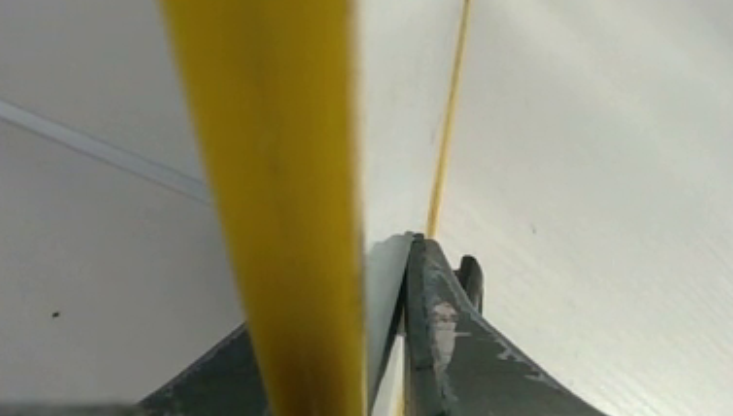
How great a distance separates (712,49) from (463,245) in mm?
223

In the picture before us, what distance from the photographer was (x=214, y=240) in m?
0.228

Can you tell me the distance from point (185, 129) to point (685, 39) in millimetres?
279

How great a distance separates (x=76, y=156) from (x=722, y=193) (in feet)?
0.949

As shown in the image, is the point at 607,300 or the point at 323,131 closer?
the point at 323,131

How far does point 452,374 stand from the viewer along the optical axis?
0.280ft

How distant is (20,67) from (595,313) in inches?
8.21

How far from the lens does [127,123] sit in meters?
0.223

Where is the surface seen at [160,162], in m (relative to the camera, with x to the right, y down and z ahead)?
(-0.055, -0.013, 0.226)

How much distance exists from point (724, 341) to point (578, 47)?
135 mm

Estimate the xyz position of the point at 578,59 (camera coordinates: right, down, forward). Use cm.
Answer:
(9.0, -6.3, 35.1)

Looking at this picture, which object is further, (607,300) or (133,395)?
(607,300)

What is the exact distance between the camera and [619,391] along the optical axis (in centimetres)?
30.0

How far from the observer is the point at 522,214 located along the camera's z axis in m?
0.300

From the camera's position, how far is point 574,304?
0.301m

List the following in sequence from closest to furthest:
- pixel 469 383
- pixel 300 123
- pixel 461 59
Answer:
pixel 300 123 → pixel 469 383 → pixel 461 59

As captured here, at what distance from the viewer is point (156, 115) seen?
0.752 feet

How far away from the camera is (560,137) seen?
1.073 ft

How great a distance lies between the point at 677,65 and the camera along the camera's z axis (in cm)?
39.6

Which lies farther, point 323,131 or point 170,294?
point 170,294

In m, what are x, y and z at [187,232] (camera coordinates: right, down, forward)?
(-0.047, 0.006, 0.224)

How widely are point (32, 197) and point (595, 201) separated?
0.210 metres

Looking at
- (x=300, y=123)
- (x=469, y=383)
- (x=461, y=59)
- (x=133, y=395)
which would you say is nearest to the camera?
(x=300, y=123)
